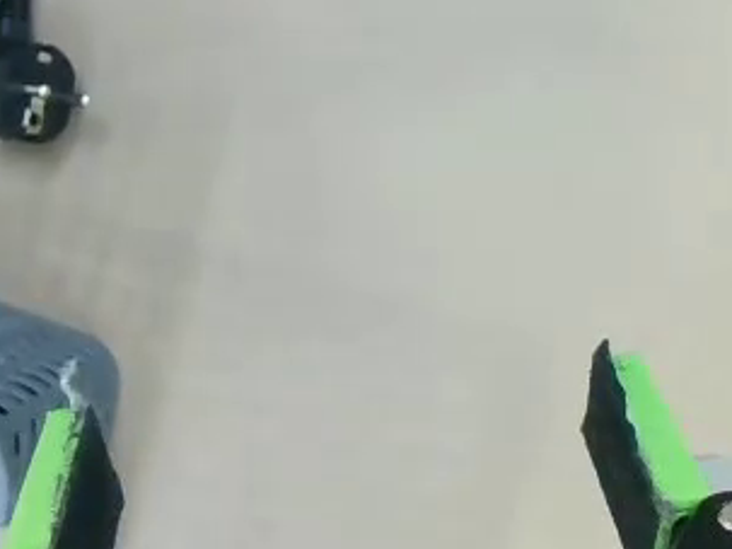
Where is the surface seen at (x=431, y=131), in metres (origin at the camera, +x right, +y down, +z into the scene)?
(0.024, -0.053, 0.323)

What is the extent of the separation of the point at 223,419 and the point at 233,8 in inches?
6.31

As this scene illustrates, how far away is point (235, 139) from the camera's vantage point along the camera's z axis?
32.7cm

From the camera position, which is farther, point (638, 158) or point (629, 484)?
point (638, 158)

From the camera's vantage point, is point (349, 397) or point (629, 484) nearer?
point (629, 484)

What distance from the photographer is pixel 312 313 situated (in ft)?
1.098

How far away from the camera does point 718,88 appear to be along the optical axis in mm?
315

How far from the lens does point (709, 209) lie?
1.054ft

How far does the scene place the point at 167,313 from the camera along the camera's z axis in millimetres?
338

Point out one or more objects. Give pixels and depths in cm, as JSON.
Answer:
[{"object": "round plug", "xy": [22, 90], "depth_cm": 29.6}]

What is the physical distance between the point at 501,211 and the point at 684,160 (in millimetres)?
74

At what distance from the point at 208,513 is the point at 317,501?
0.045m

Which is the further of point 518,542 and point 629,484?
point 518,542

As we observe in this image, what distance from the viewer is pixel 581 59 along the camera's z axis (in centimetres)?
31.7

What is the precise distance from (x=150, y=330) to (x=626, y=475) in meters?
0.250

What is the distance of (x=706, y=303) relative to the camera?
326 millimetres

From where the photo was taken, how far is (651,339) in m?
0.329

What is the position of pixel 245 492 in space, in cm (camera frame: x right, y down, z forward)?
(-4.8, 8.8, 34.6)
